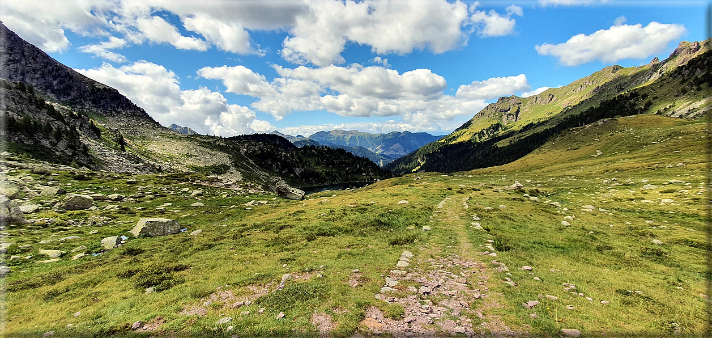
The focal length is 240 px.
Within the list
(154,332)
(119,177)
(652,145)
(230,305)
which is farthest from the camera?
(652,145)

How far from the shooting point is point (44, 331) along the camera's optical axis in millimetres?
7328

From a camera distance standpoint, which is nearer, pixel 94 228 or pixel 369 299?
pixel 369 299

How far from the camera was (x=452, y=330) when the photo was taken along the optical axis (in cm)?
722

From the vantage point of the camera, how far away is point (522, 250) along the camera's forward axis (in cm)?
1474

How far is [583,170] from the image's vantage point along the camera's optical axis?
5322 cm

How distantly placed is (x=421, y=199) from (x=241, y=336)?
88.2ft

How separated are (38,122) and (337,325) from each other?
228 feet

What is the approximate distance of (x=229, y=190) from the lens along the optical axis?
148ft

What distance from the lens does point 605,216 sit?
2066 cm

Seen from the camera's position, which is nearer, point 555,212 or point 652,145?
point 555,212

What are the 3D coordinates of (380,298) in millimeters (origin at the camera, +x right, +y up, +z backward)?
(982, -5100, -9266)

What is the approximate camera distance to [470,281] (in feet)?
36.2

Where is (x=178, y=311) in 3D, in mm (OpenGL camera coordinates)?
(-6544, -5238, -8680)

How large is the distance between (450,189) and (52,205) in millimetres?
46574

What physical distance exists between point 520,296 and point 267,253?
44.9 ft

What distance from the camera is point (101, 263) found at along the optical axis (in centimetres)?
1315

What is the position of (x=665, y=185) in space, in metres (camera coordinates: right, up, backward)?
(37.40, -2.02, -28.44)

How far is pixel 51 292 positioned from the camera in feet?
32.4

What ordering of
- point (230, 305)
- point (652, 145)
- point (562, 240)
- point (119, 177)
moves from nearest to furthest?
point (230, 305) → point (562, 240) → point (119, 177) → point (652, 145)

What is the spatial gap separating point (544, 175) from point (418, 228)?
5777 cm

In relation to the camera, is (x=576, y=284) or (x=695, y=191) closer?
(x=576, y=284)

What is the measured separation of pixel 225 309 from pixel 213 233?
12.7m
